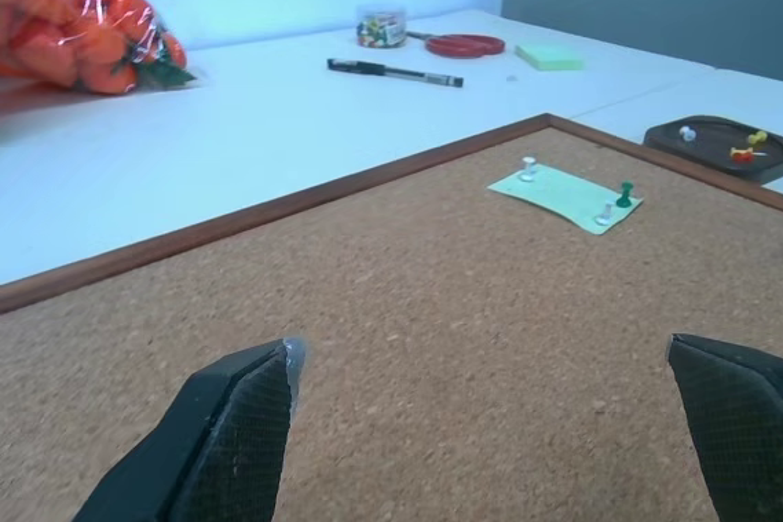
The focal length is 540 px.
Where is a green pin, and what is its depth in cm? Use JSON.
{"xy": [625, 201], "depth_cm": 29.3}
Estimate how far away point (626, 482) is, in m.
0.16
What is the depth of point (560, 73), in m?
0.57
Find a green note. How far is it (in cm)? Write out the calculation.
Location: (567, 194)
Endpoints: (507, 177), (624, 218)
Span in the image = √((624 - 507)² + (218 - 177)²) = 124 px
Physical span ≈ 7.3 cm
Distance = focal length × physical span / span in the image = 540 × 7.3 / 124 = 31.8 cm
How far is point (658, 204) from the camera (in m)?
0.30
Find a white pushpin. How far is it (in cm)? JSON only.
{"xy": [527, 174], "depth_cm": 32.4}
